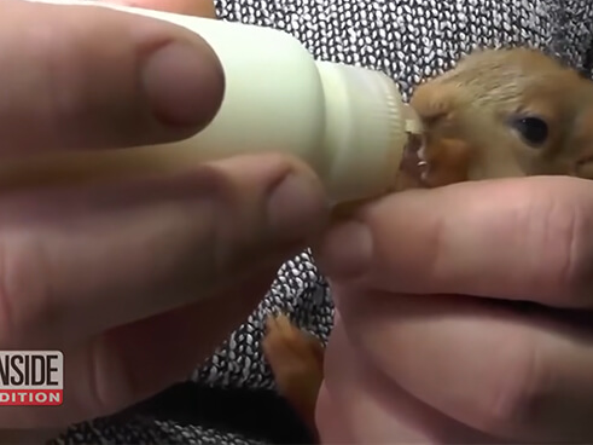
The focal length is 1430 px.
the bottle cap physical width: 0.9 inches
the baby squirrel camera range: 11.8 inches
